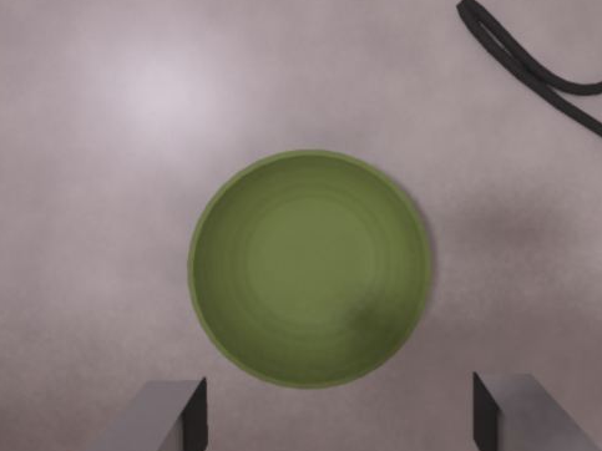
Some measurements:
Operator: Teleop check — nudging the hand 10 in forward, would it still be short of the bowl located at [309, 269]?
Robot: No.
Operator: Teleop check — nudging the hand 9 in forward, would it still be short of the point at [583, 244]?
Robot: No.
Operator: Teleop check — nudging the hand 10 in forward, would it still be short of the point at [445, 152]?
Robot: No.
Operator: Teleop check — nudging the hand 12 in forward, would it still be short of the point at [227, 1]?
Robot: No.
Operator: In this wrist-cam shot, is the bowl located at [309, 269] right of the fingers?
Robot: No.
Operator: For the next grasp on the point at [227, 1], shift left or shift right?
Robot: Left.
